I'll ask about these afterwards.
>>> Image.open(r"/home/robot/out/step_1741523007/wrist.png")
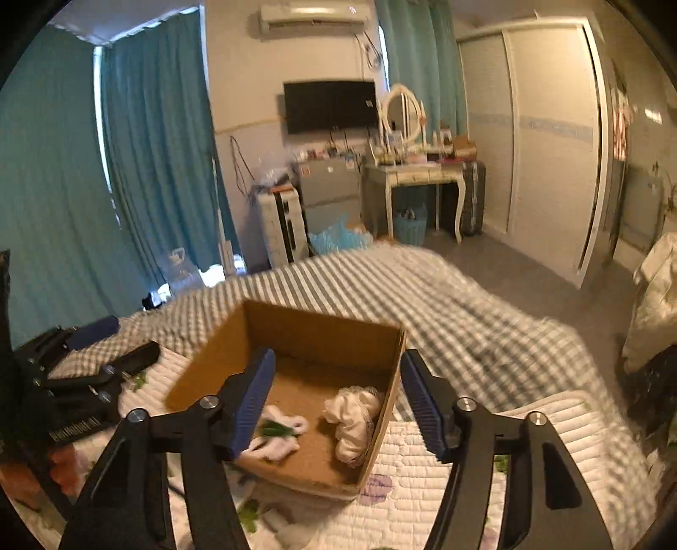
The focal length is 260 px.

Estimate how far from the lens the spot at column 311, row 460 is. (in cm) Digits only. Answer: 25.5
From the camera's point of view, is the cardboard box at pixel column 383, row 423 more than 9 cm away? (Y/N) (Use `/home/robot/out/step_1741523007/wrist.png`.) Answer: Y
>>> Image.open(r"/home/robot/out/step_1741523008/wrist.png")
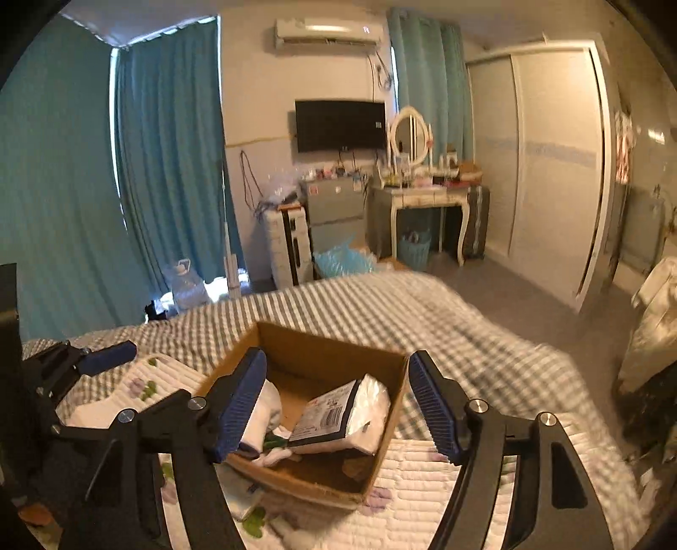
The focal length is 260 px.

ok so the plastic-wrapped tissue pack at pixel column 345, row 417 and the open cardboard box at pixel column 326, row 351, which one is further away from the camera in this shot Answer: open cardboard box
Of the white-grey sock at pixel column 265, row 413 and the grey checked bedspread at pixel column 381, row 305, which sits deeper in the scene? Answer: grey checked bedspread
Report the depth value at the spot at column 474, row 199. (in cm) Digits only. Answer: 192.4
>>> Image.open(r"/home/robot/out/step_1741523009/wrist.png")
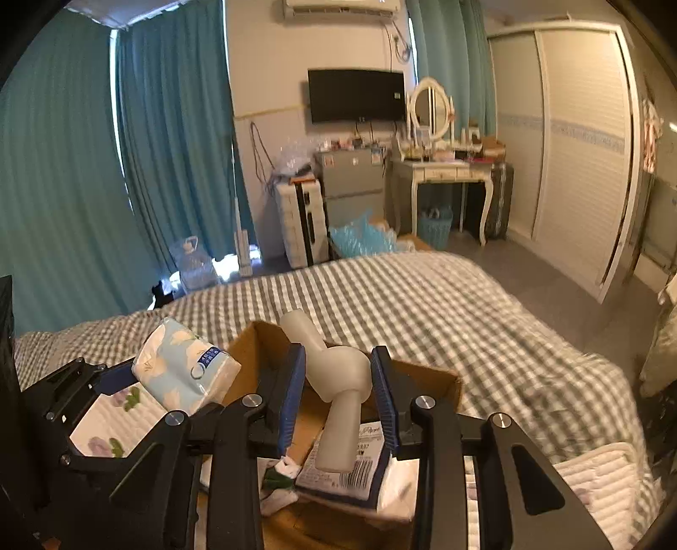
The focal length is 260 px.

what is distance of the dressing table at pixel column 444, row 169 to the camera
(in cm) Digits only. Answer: 159.6
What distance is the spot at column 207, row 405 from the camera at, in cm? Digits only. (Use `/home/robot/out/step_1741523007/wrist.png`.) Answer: 7.4
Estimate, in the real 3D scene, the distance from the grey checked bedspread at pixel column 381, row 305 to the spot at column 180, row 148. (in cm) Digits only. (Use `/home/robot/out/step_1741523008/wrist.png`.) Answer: 196.6
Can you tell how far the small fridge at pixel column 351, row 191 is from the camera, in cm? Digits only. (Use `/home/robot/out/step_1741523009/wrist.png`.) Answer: 160.6
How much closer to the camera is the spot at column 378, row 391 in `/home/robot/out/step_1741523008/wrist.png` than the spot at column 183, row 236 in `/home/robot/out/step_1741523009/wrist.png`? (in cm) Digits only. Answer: 157.3
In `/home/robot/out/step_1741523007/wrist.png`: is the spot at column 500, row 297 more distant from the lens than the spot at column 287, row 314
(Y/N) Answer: Y
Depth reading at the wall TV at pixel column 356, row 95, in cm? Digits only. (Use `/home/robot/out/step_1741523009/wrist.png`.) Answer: 152.1
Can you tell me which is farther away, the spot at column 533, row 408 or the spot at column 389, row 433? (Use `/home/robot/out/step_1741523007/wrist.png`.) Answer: spot at column 389, row 433
